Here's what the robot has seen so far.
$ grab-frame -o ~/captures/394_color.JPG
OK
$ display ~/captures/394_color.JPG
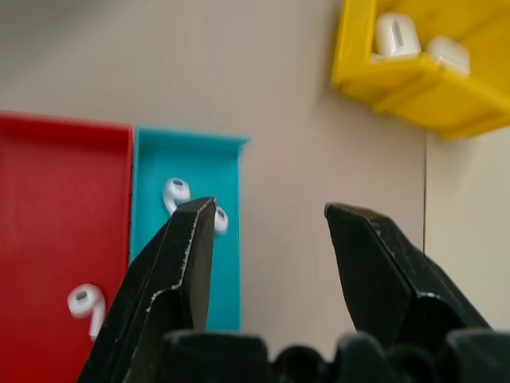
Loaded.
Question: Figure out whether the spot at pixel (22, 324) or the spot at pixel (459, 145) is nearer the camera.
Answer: spot at pixel (22, 324)

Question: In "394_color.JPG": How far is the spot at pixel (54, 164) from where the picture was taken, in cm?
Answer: 18.6

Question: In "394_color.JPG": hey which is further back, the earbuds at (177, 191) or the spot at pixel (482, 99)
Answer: spot at pixel (482, 99)

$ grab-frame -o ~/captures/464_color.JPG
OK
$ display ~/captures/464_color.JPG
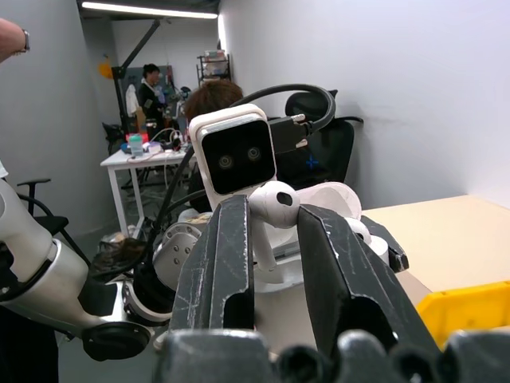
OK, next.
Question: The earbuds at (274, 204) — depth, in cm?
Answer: 9.7

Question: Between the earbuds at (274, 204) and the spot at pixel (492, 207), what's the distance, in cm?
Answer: 87.1

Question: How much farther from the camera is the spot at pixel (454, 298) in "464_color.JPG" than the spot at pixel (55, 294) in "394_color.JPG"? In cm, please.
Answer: 18.7

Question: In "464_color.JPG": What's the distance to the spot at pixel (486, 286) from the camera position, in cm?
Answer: 37.1

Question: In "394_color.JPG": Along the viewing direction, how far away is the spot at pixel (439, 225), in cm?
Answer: 29.3

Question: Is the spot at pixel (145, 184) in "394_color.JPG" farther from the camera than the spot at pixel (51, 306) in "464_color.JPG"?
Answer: no

